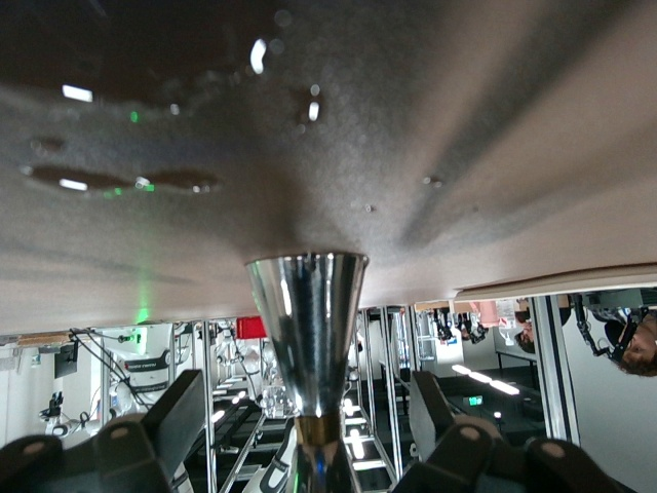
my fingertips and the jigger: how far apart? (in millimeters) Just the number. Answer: 68
